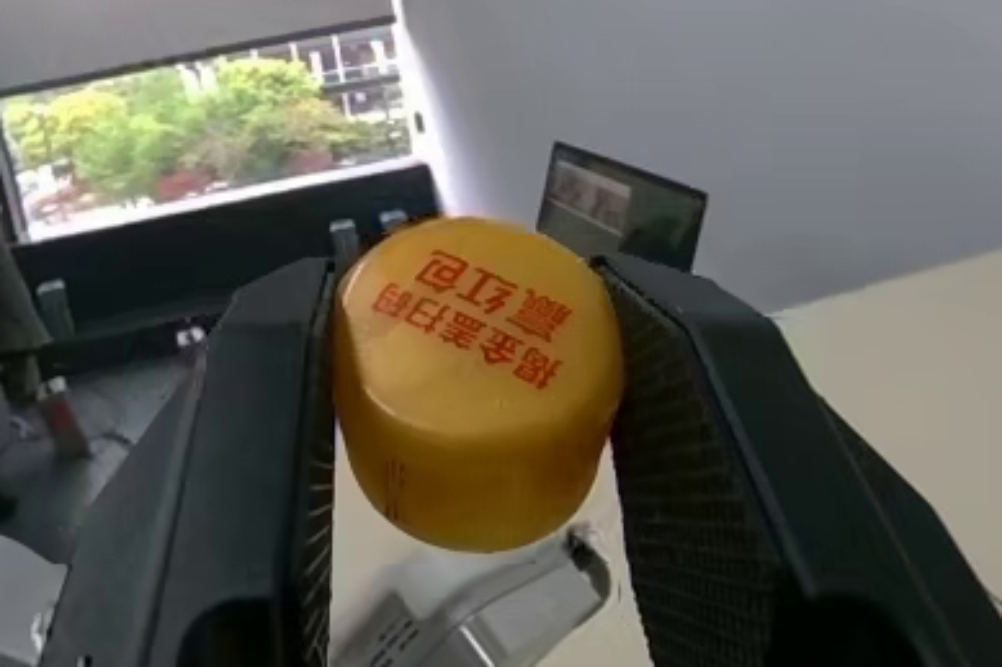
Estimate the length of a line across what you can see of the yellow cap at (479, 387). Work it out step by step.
Actual span ≈ 3.1 cm
Opposite edges: (479, 220), (479, 549)
Span in pixels = 549 - 220 = 329 px
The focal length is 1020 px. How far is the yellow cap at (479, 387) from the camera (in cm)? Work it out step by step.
Distance from the camera = focal length * actual span / span in pixels = 1020 * 3.1 / 329 = 9.6 cm
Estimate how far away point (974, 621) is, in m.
0.061
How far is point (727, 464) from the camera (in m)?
0.068
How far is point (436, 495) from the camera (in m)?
0.086
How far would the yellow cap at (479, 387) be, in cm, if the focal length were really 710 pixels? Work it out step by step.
Distance from the camera = focal length * actual span / span in pixels = 710 * 3.1 / 329 = 6.7 cm
